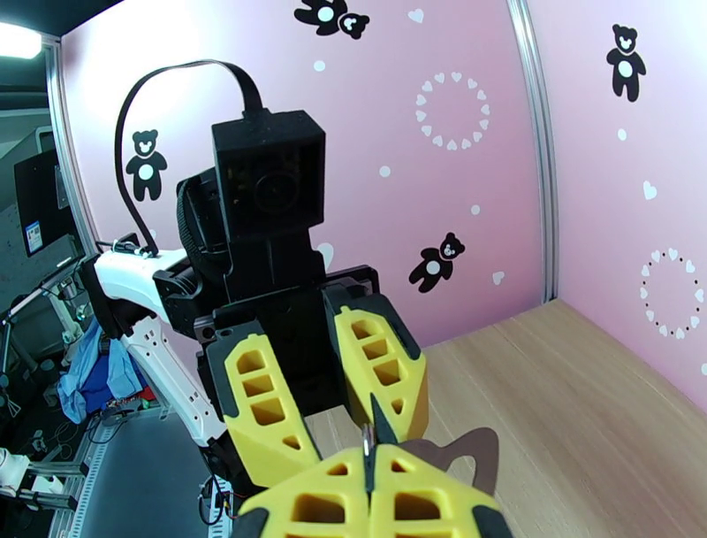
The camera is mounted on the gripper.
more distant of the spot at pixel column 341, row 254 / the spot at pixel column 213, row 374 - The spot at pixel column 341, row 254
the spot at pixel column 218, row 317 or the spot at pixel column 450, row 264 in front - The spot at pixel column 218, row 317
the spot at pixel column 450, row 264–the spot at pixel column 547, row 217 distance - 291 millimeters
which nearer the spot at pixel column 547, row 217 vs the spot at pixel column 259, row 397 - The spot at pixel column 259, row 397
distance from camera to the spot at pixel column 165, row 401 - 787 millimeters
